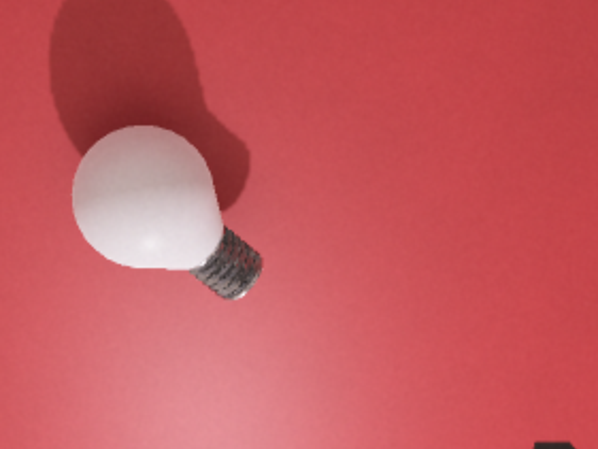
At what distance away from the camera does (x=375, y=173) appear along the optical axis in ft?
1.450

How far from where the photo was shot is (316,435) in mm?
520

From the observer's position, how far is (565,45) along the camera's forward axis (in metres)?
0.427

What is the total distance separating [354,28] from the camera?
1.327 feet

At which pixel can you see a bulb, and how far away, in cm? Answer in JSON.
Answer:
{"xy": [160, 209], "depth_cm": 36.7}

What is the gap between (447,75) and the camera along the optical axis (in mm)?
424

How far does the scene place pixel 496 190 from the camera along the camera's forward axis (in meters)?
0.459

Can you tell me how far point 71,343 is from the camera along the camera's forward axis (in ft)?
1.511

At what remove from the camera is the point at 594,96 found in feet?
1.451
